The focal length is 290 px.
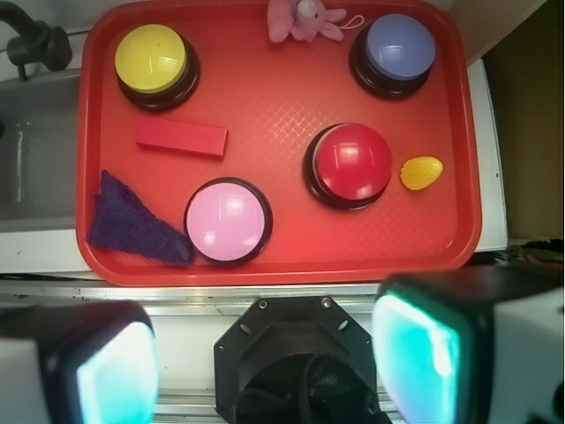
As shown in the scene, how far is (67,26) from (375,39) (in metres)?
0.34

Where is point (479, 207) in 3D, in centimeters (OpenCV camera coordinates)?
(21.8, -0.9, 28.8)

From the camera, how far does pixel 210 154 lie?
0.931 ft

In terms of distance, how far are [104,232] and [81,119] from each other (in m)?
0.12

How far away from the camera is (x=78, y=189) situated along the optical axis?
279 millimetres

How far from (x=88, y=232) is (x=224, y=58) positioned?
226 millimetres

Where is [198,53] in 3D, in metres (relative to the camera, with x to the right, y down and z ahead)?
(-0.075, -0.174, 0.305)

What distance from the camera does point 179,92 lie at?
287 millimetres

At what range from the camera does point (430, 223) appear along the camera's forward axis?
0.974ft

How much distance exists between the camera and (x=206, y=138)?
28.4 cm

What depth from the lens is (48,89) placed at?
300 mm

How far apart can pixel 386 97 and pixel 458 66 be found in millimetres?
92

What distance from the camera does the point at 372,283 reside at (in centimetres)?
29.0

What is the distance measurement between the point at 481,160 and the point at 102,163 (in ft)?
1.32

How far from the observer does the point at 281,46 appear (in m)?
0.31

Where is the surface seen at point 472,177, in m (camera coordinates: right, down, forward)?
(0.210, -0.040, 0.289)

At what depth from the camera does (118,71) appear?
272mm

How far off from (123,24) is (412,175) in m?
0.35
